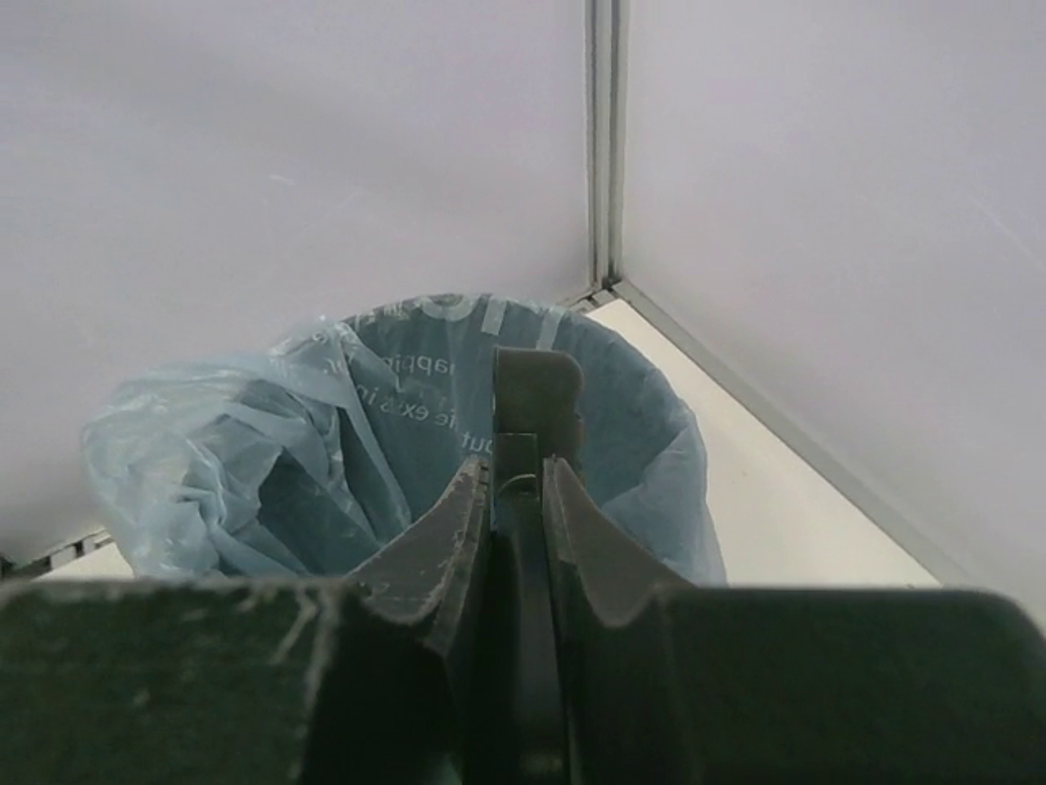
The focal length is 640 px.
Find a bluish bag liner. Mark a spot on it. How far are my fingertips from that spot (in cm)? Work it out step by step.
Where the fingertips would meet: pixel (519, 473), depth ≈ 14.9 cm
Bluish bag liner: pixel (285, 458), depth ≈ 32.6 cm
Ahead = object depth - fingertip depth = 32.6 - 14.9 = 17.7 cm
Right of the fingertips ≈ -12.2 cm
Down from the fingertips ≈ 1.4 cm
Total distance = sqrt(ahead^2 + right^2 + down^2) = sqrt(17.7^2 + (-12.2)^2 + 1.4^2) = 21.5 cm
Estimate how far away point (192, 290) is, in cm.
56.4
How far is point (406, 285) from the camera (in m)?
0.684
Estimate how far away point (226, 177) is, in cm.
52.0
